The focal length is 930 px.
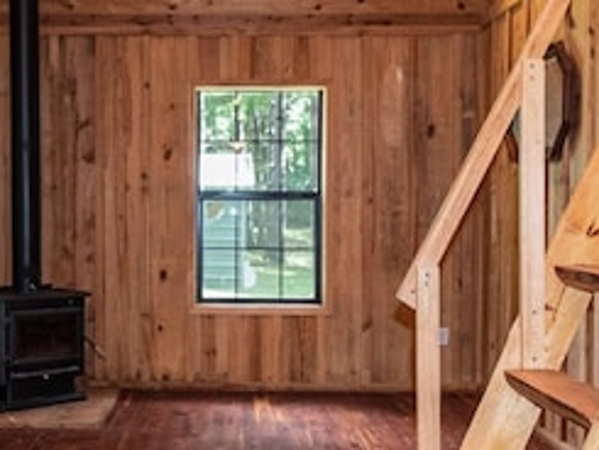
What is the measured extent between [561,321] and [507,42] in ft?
12.9

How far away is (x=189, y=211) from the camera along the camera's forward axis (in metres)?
6.48

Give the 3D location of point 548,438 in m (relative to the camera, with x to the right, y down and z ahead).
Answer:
(1.29, 1.13, 5.03)

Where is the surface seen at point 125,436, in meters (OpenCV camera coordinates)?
(-0.96, 1.17, 5.03)

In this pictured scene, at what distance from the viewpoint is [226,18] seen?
6.41 m

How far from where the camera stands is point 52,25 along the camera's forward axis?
6322 millimetres

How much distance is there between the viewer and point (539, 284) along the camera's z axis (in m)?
2.27

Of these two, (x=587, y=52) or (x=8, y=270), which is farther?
(x=8, y=270)

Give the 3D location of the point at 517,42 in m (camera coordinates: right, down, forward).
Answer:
(1.26, -1.07, 5.69)

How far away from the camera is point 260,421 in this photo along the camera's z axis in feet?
18.1

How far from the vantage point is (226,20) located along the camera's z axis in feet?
21.0

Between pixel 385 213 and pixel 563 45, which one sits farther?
pixel 385 213

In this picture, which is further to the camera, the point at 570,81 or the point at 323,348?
the point at 323,348

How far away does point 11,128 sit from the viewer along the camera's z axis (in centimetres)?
586

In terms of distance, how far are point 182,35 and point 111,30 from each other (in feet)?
1.62

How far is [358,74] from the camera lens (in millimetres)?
6523

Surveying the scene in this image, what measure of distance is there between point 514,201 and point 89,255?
2.85 m

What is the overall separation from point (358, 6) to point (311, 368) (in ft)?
8.20

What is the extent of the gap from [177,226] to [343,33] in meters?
1.76

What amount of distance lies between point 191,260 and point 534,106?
4371 millimetres

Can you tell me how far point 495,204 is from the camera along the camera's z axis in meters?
6.03
